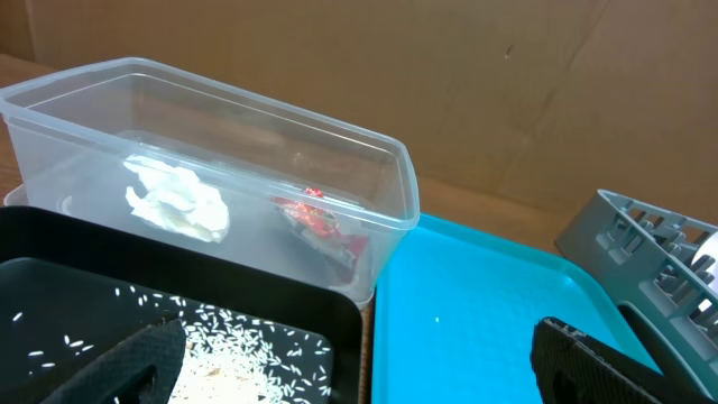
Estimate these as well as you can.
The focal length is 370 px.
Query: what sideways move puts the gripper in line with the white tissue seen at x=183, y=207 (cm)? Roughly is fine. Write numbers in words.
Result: left by thirteen centimetres
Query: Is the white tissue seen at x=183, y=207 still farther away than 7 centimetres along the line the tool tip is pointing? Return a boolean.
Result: true
